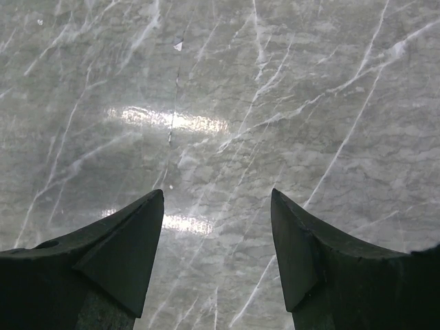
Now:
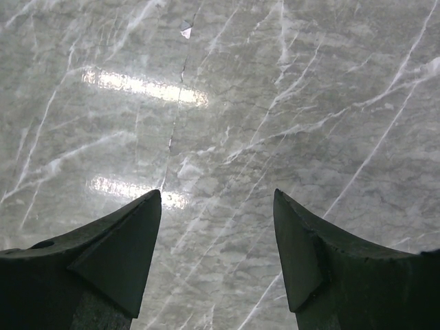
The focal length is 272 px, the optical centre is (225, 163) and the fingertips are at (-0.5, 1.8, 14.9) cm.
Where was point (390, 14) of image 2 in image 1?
[350, 11]
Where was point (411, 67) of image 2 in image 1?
[375, 53]
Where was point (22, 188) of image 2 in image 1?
[50, 187]
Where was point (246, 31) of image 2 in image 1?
[227, 39]
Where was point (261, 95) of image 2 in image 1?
[244, 90]
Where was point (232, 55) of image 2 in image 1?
[217, 60]
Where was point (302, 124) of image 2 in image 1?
[282, 112]
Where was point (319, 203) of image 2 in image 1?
[306, 182]
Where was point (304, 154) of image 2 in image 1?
[287, 138]
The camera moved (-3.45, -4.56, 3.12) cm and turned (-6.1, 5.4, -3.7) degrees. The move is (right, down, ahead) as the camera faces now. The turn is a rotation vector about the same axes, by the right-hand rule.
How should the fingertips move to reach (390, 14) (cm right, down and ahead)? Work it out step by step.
Match in image 1: (350, 11)
Lens distortion: small
With the camera's turn undone = (350, 11) rotated by (6.1, -5.4, 3.7) degrees = (338, -14)
Parallax in x = 338 - 390 = -52 px
Pixels from centre = 338 - 225 = 113 px
Depth = (focal length * move right - pixels from centre * move ahead) / parallax = (272 * (-3.45) - 113 * 3.12) / (-52) = (-938.4 - 352.56) / (-52) = -1290.96 / (-52) = 24.8 cm
Right of the camera: about 15.3 cm
Down from the camera: about -13.8 cm
Offset = (right, down, depth) - fingertips = (15.3, -13.8, 24.8) - (-0.5, 1.8, 14.9) = (15.8, -15.6, 9.9) cm
Would the fingertips close on that exact spot? no
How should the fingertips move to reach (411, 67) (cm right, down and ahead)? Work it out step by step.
Match in image 1: (375, 53)
Lens distortion: small
With the camera's turn undone = (375, 53) rotated by (6.1, -5.4, 3.7) degrees = (357, 33)
Parallax in x = 357 - 411 = -54 px
Pixels from centre = 357 - 225 = 132 px
Depth = (focal length * move right - pixels from centre * move ahead) / parallax = (272 * (-3.45) - 132 * 3.12) / (-54) = (-938.4 - 411.84) / (-54) = -1350.24 / (-54) = 25.0 cm
Right of the camera: about 17.4 cm
Down from the camera: about -9.0 cm
Offset = (right, down, depth) - fingertips = (17.4, -9.0, 25.0) - (-0.5, 1.8, 14.9) = (17.9, -10.8, 10.1) cm
Would the fingertips close on that exact spot? no
